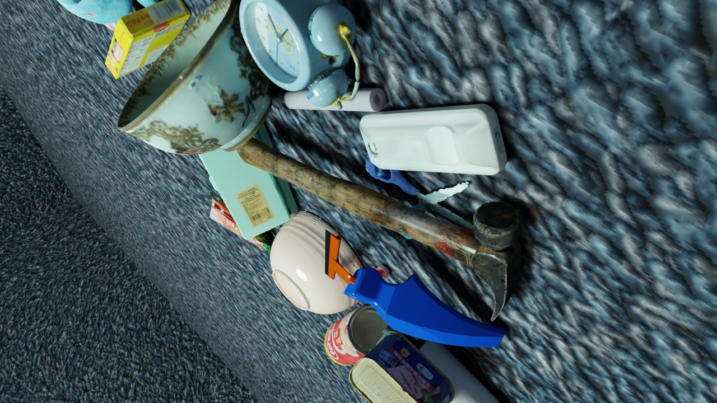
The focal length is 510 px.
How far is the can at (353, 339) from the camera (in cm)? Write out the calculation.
Endpoints: (329, 356), (378, 314)
Actual span ≈ 9.0 cm
Span in pixels = sqrt((378 - 329)^2 + (356 - 314)^2) = 65 px
Distance = focal length * actual span / span in pixels = 510 * 9.0 / 65 = 70.6 cm
